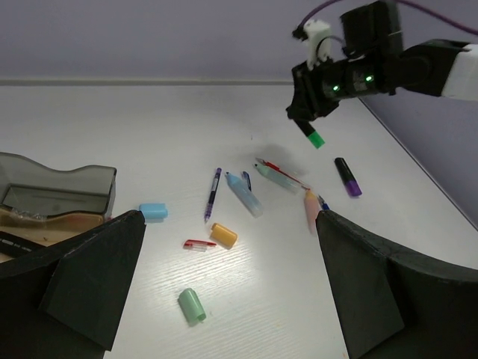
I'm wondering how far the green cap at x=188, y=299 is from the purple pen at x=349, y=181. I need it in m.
roughly 0.424m

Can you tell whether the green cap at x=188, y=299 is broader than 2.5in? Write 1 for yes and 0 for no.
0

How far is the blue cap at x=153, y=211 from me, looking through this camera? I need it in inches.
roughly 17.8in

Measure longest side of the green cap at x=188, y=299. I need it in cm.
roughly 4.4cm

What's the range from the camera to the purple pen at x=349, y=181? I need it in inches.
roughly 25.0in

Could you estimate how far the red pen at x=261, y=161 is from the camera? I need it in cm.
roughly 60.9cm

